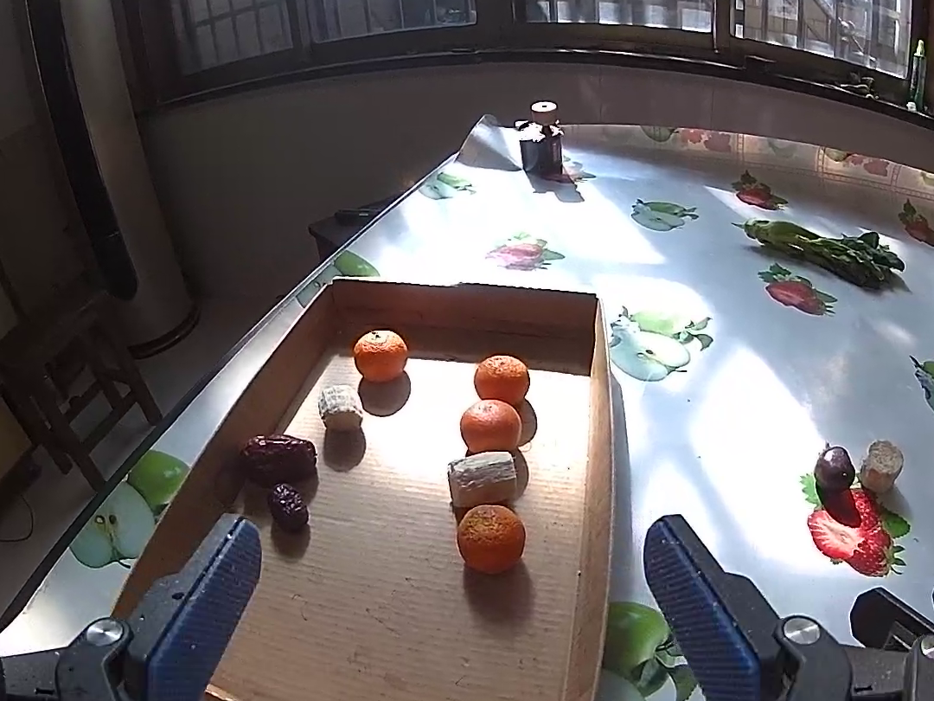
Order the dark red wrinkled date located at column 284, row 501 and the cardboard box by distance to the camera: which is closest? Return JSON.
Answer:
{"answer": "cardboard box"}
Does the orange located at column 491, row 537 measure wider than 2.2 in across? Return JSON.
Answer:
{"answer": false}
